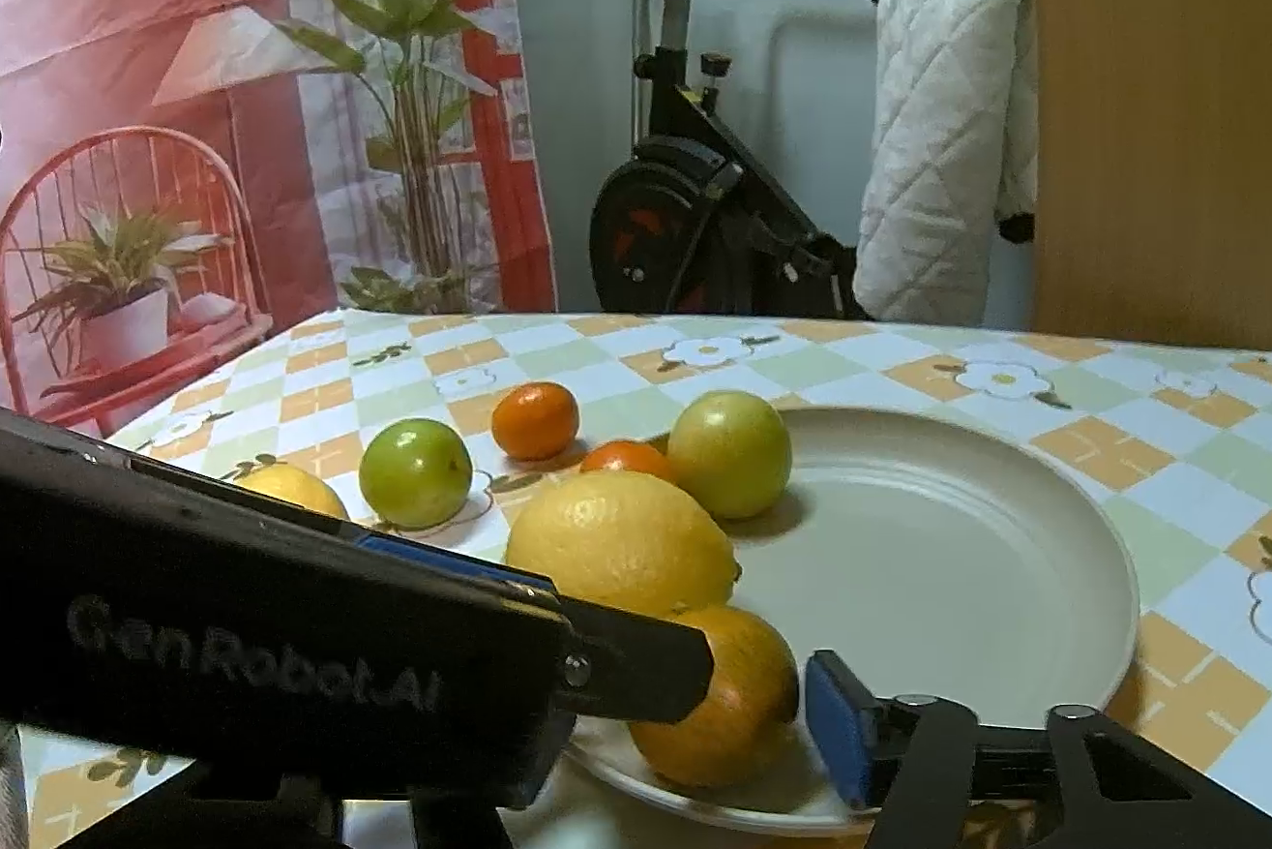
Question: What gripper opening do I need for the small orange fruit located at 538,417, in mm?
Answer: Around 41 mm

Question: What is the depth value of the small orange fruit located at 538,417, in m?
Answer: Around 0.325 m

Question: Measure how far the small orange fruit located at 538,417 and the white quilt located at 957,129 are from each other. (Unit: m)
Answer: Around 0.598 m

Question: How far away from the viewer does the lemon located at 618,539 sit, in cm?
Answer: Around 18.5 cm

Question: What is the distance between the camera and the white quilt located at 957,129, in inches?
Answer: Around 25.9 in

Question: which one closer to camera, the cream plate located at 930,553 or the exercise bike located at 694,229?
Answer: The cream plate

